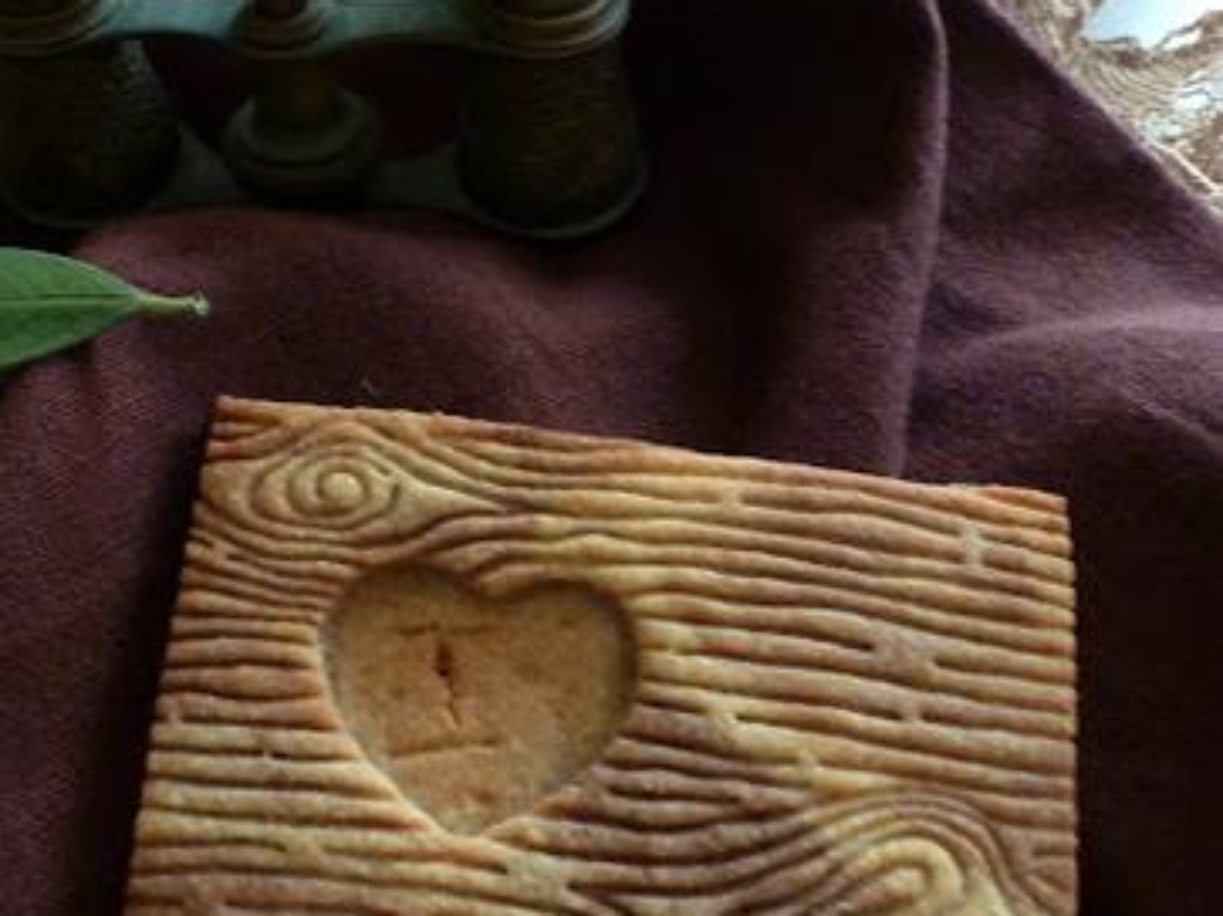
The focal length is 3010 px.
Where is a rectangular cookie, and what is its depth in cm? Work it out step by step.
Location: (613, 745)
Opposite edges: (160, 691), (1072, 799)
Apparent size = √((1072 - 160)² + (799 - 691)²) = 918 px
Physical size ≈ 11.8 cm
Distance from the camera = focal length × physical size / apparent size = 3010 × 11.8 / 918 = 38.7 cm
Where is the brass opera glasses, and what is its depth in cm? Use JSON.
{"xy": [302, 42], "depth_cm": 44.0}
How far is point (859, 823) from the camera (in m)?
0.38
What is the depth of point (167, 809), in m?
0.39
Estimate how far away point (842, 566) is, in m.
0.40
